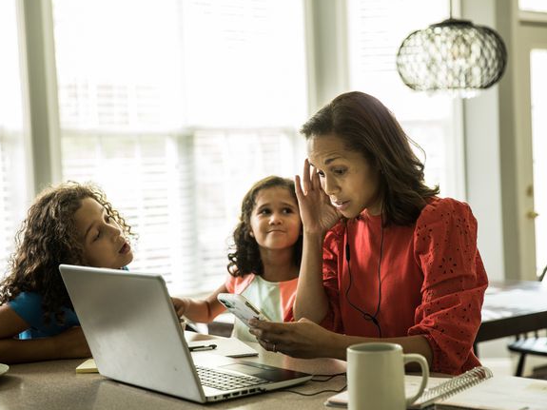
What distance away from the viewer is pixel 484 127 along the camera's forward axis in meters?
4.69

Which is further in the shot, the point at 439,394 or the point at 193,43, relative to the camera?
the point at 193,43

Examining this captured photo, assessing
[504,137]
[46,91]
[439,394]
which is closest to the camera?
[439,394]

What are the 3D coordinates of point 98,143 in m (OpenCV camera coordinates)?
(-0.86, -0.30, 3.85)

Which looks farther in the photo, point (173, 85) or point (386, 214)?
point (173, 85)

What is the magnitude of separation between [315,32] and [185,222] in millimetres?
1332

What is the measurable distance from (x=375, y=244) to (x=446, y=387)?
1.99ft

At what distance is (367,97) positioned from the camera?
1923mm

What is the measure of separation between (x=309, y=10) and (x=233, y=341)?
9.09 ft

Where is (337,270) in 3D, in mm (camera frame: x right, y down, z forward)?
(171, 176, 2114)

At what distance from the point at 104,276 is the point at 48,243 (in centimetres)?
62

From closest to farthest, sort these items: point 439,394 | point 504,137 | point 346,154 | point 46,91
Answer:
point 439,394
point 346,154
point 46,91
point 504,137

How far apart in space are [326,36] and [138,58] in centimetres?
116

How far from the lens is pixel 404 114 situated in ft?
15.4

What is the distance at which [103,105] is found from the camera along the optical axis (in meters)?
3.83

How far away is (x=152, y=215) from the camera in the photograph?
13.1ft

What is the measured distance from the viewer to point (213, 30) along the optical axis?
13.6 feet

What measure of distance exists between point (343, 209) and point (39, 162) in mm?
2091

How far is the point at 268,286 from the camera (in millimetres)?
2801

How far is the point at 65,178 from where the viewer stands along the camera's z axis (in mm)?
3713

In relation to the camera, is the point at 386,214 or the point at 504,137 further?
the point at 504,137

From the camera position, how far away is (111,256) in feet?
7.05

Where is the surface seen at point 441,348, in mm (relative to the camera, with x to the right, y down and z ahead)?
(360, 307, 1685)
